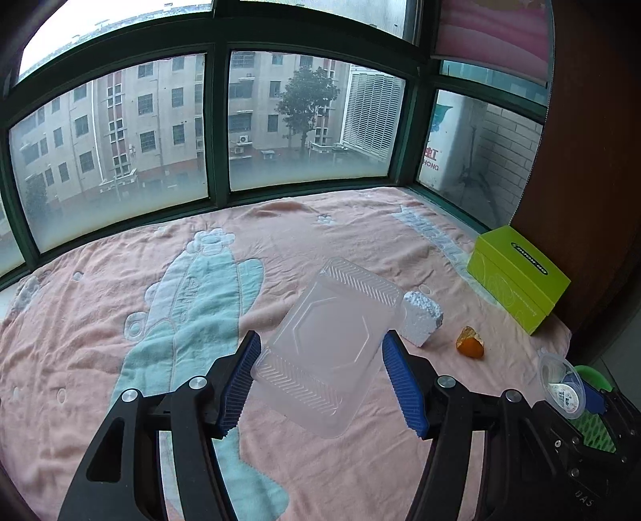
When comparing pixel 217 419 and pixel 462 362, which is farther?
pixel 462 362

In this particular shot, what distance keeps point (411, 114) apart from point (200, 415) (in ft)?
2.934

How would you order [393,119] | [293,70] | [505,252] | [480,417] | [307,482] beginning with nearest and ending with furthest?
1. [480,417]
2. [307,482]
3. [505,252]
4. [293,70]
5. [393,119]

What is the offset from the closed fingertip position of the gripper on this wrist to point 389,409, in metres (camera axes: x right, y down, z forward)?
(0.079, 0.121, 0.113)

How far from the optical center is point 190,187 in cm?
53.5

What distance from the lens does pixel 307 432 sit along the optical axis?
219 mm

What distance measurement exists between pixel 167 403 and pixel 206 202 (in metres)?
0.593

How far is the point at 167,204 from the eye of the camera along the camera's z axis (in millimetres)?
527

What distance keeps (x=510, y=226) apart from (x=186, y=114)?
2.615ft

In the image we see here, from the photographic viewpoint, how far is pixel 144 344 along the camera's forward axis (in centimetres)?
26.4

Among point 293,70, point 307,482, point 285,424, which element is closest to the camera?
point 307,482

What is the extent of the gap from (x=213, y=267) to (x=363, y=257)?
0.272m

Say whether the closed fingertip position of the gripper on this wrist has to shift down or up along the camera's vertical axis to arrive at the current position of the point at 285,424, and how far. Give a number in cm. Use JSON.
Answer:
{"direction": "down", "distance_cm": 12.5}

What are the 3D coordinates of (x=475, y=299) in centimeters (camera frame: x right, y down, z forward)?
(29.1, 4.9, 39.5)

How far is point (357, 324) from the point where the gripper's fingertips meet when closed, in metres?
0.022

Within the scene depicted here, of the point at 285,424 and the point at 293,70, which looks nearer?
the point at 285,424

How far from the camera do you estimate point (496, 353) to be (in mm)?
301

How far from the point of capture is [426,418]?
0.063m

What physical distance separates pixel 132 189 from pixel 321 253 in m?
0.492

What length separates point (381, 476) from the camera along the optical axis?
18.0 cm

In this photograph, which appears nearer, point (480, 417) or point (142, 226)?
point (480, 417)

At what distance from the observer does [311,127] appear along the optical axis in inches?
23.41

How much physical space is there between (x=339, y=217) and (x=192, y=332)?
16.31 inches

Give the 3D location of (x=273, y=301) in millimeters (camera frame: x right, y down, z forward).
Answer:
(-68, 42, 357)

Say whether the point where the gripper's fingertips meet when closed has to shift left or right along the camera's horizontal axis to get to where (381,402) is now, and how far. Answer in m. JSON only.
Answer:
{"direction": "right", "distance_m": 0.072}

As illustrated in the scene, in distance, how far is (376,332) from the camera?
13.0 cm

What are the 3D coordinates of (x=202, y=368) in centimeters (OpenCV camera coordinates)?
(-14.3, 11.6, 26.0)
